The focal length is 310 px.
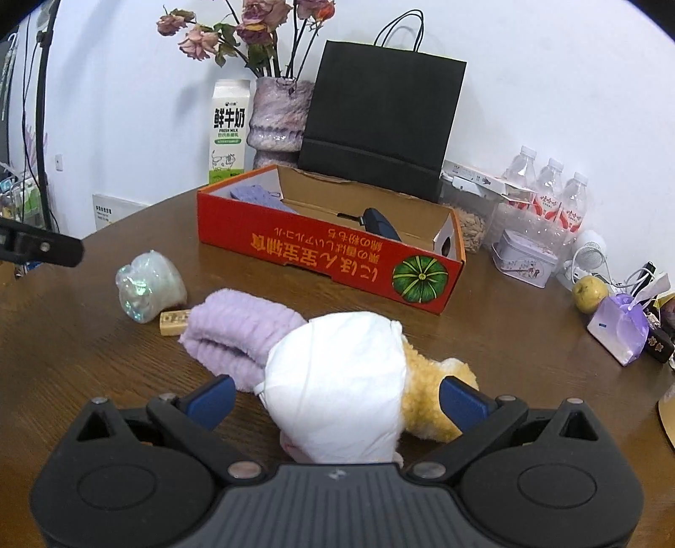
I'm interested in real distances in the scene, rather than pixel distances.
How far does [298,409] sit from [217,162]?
0.540m

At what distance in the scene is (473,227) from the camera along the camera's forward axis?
0.497m

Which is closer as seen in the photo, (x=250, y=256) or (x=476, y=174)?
(x=250, y=256)

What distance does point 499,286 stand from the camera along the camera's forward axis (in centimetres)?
44.0

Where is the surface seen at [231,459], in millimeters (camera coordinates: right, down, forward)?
(-23, 33, 59)

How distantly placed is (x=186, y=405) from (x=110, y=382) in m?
0.161

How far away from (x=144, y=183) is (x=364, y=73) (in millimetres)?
780

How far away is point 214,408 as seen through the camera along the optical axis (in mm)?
106

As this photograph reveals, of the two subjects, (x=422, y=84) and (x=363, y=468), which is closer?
(x=363, y=468)

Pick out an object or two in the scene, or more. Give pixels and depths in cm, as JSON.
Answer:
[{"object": "purple towel", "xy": [236, 333], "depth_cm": 19.1}, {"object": "tabletop", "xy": [485, 350], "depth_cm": 30.3}, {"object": "white-wrapped plush toy", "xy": [338, 375], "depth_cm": 16.6}]

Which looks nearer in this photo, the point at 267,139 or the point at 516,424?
the point at 516,424

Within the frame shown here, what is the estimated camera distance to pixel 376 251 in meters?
0.320

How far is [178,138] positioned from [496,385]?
912 mm

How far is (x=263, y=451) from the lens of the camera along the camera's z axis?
0.179 meters

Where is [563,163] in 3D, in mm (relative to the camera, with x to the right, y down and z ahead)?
(444, -279, 452)

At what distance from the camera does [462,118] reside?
491 mm

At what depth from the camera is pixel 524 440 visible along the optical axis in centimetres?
7.6

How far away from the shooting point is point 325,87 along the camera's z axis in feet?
1.478
